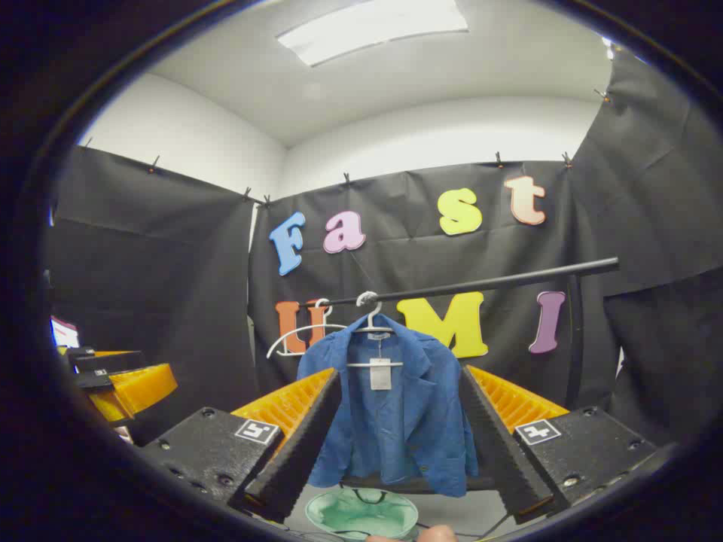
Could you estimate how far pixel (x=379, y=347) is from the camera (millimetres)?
568 millimetres
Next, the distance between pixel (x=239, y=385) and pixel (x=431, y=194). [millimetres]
1470 millimetres
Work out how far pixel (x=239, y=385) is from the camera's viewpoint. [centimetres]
97.3 centimetres
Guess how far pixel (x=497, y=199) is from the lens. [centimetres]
100.6 centimetres
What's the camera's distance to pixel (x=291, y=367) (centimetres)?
108.6 centimetres
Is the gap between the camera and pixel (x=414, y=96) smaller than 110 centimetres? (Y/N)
N
